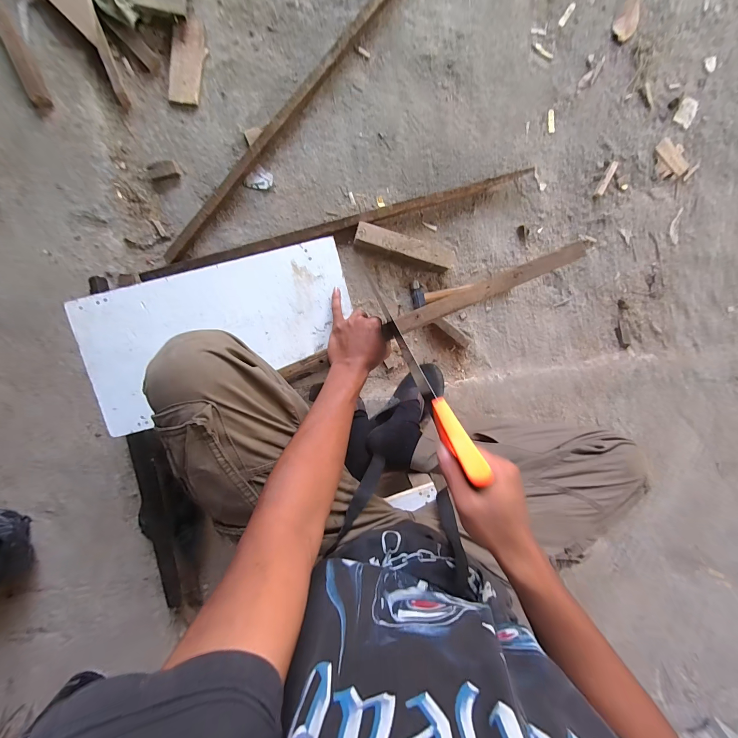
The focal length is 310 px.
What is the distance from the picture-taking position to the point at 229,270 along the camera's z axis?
50.2cm

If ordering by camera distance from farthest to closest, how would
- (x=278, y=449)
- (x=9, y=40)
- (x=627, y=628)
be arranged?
(x=627, y=628), (x=9, y=40), (x=278, y=449)

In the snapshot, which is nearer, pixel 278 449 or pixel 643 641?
pixel 278 449

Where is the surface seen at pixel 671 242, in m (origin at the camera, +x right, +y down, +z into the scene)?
(0.774, -0.325, 0.804)

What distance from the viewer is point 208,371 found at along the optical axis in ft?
1.01

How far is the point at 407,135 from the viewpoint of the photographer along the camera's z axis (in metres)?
0.76

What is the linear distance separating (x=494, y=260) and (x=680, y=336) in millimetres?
542

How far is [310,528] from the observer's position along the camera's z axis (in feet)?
0.95

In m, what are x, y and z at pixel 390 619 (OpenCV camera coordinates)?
(0.017, 0.206, 0.258)

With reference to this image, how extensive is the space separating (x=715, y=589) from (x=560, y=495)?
0.88 meters

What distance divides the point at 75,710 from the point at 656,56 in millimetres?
1403

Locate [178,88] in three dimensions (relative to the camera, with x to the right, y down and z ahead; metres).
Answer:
(-0.425, -0.626, 0.702)

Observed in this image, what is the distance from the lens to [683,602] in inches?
34.86

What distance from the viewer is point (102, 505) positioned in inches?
29.08

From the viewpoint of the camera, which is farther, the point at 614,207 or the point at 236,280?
the point at 614,207

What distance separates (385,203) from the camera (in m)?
0.77

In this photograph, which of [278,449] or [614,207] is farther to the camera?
[614,207]

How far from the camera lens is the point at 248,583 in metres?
0.22

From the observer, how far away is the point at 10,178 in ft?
2.23

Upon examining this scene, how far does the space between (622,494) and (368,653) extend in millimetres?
512

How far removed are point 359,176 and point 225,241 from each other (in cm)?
35.7

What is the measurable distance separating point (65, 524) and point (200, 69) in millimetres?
1088

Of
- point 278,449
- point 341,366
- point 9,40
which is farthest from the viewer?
point 9,40
